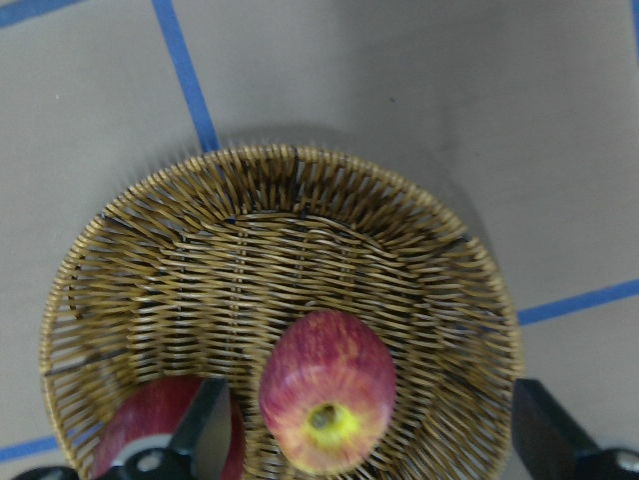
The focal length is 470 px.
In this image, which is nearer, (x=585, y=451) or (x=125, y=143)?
(x=585, y=451)

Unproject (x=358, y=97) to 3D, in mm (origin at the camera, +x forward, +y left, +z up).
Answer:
(249, -16, 76)

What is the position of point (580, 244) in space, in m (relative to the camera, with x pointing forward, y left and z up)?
(0.271, -0.147, -0.003)

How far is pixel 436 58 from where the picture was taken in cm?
24.5

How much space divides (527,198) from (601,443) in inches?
6.94

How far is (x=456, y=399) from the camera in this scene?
276 mm

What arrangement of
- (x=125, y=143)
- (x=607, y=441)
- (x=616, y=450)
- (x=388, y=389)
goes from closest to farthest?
(x=616, y=450), (x=388, y=389), (x=125, y=143), (x=607, y=441)

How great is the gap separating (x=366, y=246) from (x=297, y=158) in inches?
2.78

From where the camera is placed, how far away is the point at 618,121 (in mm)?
254

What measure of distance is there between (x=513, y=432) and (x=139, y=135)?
22.5 cm

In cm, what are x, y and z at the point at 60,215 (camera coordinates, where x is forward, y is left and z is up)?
(26.2, 15.1, 1.4)

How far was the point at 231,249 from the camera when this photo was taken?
261mm

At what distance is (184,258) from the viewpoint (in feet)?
0.85

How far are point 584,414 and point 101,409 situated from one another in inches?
11.62

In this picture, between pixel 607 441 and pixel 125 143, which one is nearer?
pixel 125 143

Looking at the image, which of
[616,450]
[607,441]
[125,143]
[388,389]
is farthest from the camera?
[607,441]

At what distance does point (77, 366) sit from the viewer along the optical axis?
0.25 metres

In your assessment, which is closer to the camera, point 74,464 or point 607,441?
point 74,464

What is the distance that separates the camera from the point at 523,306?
0.922 feet

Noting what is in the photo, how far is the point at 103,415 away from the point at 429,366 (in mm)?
188

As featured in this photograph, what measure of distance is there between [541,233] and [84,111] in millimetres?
262

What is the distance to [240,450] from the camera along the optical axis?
249 mm

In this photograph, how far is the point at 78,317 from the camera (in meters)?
0.25
